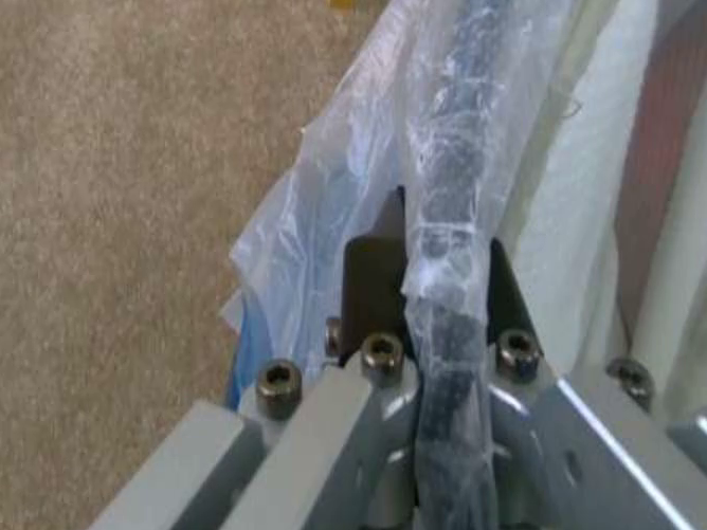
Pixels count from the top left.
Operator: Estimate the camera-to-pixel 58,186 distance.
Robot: Roughly 39.2 cm.
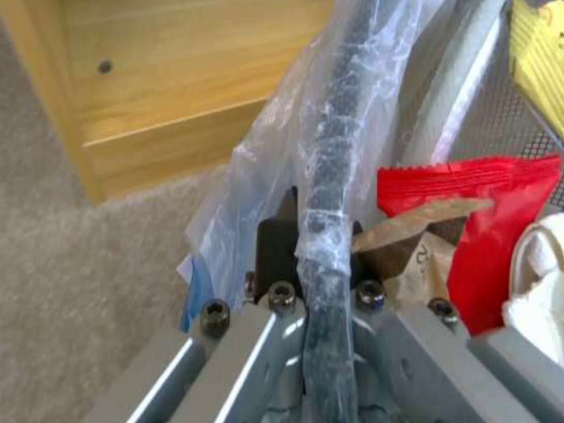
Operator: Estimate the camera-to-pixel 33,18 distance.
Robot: Roughly 22.5 cm.
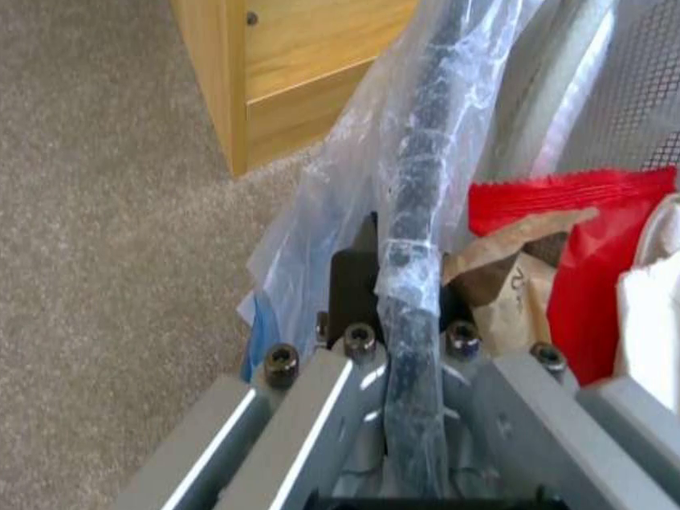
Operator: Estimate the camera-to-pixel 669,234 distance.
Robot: Roughly 9.9 cm.
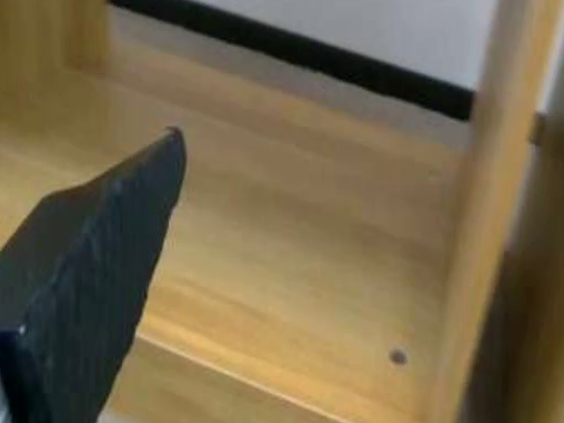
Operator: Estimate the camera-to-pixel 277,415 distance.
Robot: Roughly 45.8 cm.
